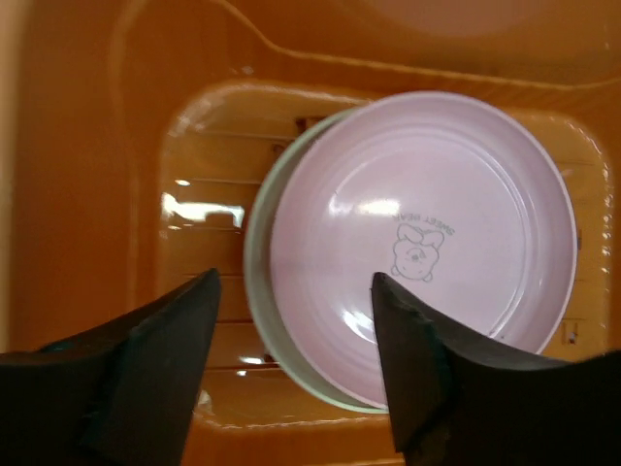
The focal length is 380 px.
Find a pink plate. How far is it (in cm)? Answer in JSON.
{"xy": [427, 244], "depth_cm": 22.7}
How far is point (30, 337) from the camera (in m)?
0.12
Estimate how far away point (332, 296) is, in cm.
21.7
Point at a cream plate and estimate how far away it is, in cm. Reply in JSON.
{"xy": [257, 263], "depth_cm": 21.2}
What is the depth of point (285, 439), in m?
0.26
